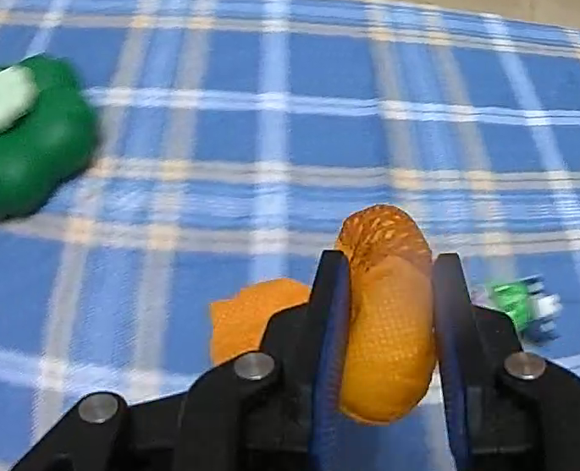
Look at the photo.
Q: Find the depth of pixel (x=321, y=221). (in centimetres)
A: About 23.6cm from the camera.
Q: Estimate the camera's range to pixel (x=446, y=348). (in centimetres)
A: Somewhere near 8.5cm.
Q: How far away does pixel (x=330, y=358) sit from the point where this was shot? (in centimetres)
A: I'd estimate 9.0cm.
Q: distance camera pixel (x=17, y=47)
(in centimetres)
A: Close to 28.6cm.
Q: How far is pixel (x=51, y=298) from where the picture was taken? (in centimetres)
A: Maybe 20.9cm.
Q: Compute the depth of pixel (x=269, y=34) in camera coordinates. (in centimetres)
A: It's roughly 30.2cm from the lens.
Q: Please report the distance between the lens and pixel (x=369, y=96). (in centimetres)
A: Estimated at 27.8cm.
